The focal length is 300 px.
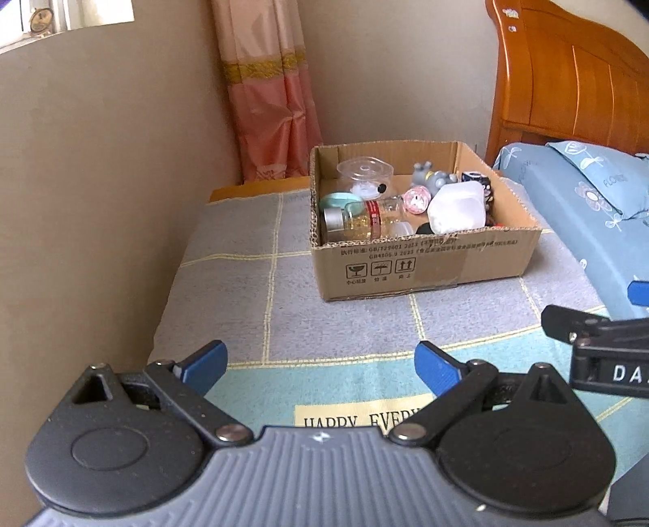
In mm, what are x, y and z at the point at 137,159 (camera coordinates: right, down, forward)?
(-272, -165, 364)

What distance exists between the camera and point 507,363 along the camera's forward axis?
0.799ft

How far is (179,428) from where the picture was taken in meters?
0.058

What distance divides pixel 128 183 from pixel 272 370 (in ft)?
1.052

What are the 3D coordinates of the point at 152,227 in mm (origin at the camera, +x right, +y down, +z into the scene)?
(-262, -68, 413)

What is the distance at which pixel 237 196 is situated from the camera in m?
0.486

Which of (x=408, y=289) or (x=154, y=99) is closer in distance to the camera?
(x=408, y=289)

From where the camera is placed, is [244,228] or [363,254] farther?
[244,228]

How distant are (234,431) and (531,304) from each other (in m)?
0.343

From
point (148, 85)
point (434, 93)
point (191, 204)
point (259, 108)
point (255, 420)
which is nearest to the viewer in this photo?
point (255, 420)

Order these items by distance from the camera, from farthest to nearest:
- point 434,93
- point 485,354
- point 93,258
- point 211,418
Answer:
point 434,93
point 93,258
point 485,354
point 211,418

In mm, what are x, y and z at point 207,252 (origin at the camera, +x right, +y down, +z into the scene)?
(-153, -26, 387)

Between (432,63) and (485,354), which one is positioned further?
(432,63)

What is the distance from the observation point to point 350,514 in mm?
38

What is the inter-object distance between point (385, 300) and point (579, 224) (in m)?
0.641

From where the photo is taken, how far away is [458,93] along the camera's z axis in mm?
926

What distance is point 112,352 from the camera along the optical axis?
29.5 centimetres

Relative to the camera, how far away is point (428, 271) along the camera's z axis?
0.956 ft

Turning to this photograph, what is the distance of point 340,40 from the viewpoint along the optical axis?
81.6cm

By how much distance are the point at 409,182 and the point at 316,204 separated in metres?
0.205

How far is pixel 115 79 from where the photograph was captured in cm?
27.8

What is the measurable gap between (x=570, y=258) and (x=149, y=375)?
48.2 centimetres

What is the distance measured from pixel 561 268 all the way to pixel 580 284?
0.037 m
